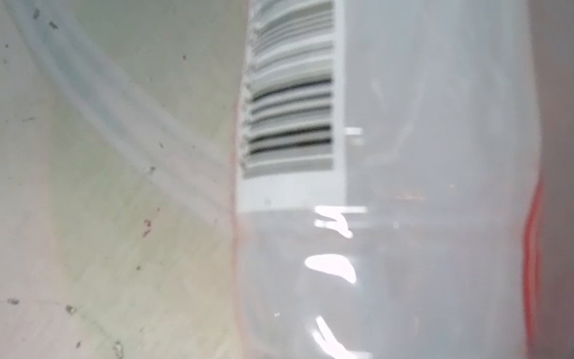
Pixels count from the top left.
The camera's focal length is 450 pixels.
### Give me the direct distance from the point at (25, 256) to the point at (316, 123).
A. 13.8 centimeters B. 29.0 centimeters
A

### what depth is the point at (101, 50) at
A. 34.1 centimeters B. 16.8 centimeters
B

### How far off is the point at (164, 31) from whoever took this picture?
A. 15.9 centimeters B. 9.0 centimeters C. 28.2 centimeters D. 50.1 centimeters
A

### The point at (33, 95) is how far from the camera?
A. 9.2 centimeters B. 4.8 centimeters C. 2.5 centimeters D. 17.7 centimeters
D

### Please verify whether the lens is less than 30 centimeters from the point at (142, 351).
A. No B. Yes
B

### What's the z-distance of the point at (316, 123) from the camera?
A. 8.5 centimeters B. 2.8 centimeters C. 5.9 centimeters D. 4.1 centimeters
C

